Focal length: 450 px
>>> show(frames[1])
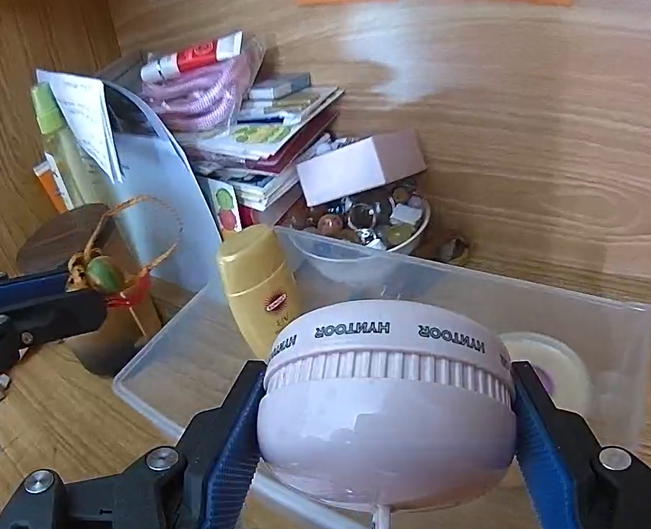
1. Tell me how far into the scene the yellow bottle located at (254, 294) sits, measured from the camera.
roughly 0.262 m
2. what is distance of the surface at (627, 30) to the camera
roughly 0.207 m
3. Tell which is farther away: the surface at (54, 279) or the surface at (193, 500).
the surface at (54, 279)
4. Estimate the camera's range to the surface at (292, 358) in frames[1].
roughly 0.092 m
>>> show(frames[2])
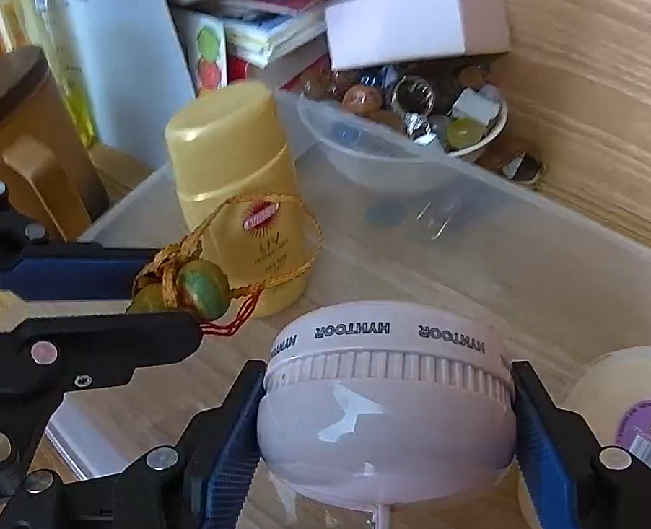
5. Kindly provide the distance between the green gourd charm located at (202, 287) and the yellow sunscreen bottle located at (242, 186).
roughly 0.040 m
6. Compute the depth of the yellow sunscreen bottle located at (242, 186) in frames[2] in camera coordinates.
roughly 0.150 m
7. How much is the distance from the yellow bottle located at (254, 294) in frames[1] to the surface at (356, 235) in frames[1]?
roughly 0.095 m
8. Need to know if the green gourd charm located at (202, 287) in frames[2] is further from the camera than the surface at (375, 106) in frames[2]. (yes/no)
no
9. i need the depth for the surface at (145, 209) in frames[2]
roughly 0.165 m
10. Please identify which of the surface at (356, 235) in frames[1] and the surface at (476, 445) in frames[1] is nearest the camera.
the surface at (476, 445) in frames[1]
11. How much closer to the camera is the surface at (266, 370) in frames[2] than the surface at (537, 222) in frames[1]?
0.225 m
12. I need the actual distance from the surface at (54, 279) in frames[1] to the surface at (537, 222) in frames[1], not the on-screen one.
roughly 0.334 m
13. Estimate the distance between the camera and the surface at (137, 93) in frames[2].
roughly 0.241 m
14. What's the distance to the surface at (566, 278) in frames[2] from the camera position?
roughly 0.155 m
